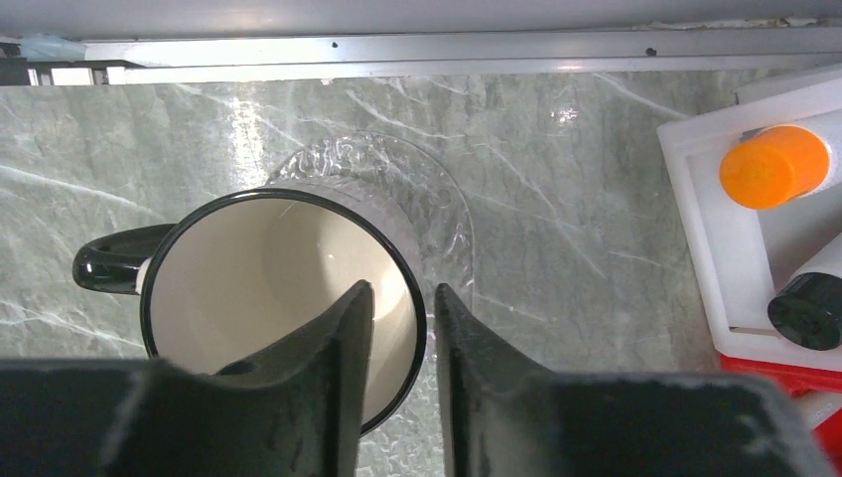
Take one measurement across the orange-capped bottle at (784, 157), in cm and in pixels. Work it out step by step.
Physical size ≈ 2.8 cm
Edge pixels: (774, 126), (798, 197)
Apparent size = sqrt((798 - 774)^2 + (197 - 126)^2) = 75 px
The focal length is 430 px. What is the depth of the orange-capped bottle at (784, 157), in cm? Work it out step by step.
Depth = focal length * physical size / apparent size = 430 * 2.8 / 75 = 16.1 cm
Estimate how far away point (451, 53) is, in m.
0.216
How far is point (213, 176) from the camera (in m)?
0.222
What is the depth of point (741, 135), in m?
0.165
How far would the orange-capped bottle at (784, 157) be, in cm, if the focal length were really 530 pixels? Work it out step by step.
Depth = focal length * physical size / apparent size = 530 * 2.8 / 75 = 19.8 cm
